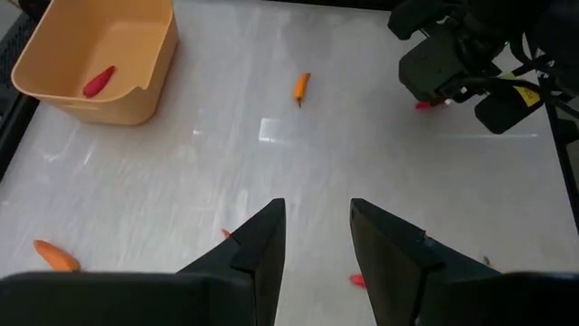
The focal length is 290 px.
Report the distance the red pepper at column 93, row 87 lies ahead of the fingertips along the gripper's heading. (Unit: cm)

About 31.9 cm.

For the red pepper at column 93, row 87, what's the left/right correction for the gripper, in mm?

Left by 287 mm.

